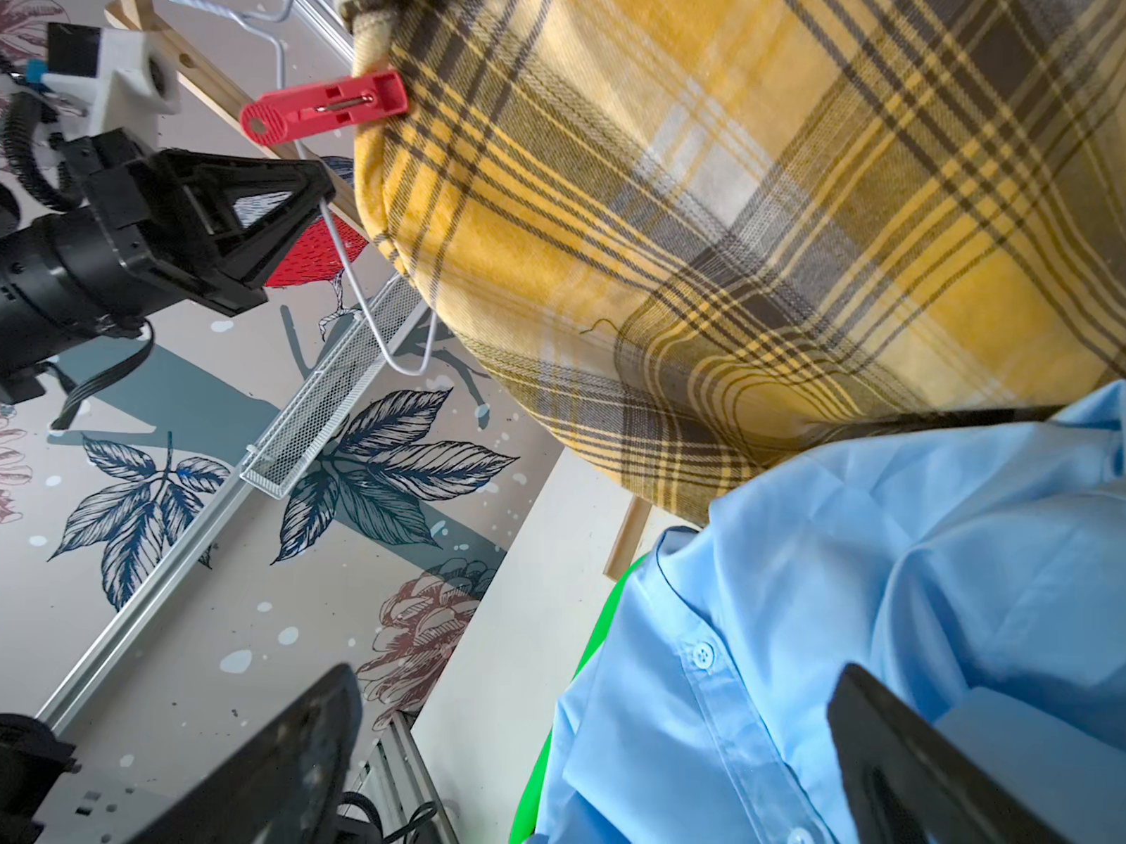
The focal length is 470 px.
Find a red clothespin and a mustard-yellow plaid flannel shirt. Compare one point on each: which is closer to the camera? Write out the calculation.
Red clothespin: pixel (310, 110), depth ≈ 16.6 cm
Mustard-yellow plaid flannel shirt: pixel (765, 230), depth ≈ 19.8 cm
Comparison: 16.6 < 19.8
Answer: red clothespin
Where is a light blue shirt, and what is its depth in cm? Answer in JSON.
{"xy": [1032, 570], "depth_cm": 16.3}
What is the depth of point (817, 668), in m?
0.21
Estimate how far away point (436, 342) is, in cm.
77.6
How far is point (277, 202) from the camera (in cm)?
29.4
